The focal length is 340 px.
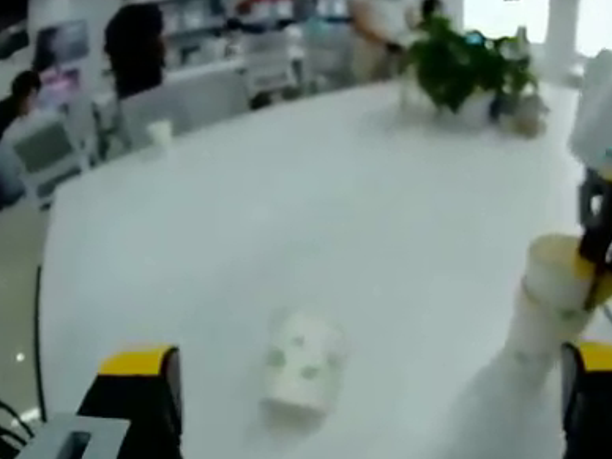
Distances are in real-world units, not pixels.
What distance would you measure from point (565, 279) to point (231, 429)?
1.001 feet

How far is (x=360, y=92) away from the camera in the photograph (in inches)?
50.70

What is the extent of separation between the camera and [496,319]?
319mm

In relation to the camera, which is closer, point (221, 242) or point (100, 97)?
point (221, 242)

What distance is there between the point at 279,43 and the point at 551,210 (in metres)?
3.008

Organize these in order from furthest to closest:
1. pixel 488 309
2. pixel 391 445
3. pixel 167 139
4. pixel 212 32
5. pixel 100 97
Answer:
pixel 212 32 → pixel 100 97 → pixel 167 139 → pixel 488 309 → pixel 391 445

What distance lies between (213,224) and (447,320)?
39.2 centimetres

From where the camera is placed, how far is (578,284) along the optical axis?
0.604ft

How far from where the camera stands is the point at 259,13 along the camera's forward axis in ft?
14.433

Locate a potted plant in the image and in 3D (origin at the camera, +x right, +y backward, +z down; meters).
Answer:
(462, 71), at (0.385, -0.711, -0.398)

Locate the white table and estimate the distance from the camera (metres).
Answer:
(297,213), 0.551 metres

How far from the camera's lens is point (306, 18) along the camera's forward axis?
4.502 metres

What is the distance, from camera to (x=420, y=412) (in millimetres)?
254

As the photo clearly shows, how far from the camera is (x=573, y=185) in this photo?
52.7 centimetres

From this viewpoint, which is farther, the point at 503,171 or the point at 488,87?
the point at 488,87

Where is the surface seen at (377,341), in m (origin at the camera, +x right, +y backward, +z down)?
(0.071, -0.329, 0.117)

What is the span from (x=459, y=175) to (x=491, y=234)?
0.197 m

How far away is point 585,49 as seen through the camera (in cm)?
317.5

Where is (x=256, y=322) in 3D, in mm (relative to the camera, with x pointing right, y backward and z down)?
(-58, -371, 105)
